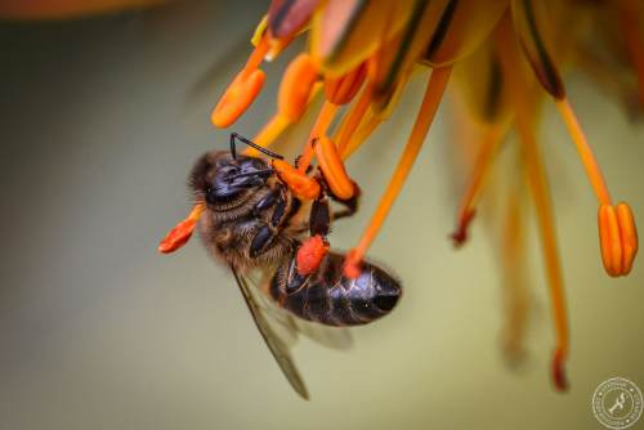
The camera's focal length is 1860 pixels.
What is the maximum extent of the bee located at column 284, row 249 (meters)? 0.012 m
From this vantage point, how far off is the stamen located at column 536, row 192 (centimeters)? 10.2 cm
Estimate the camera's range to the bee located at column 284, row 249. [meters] 0.100 m
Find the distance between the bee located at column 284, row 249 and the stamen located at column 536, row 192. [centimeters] 1.4 cm
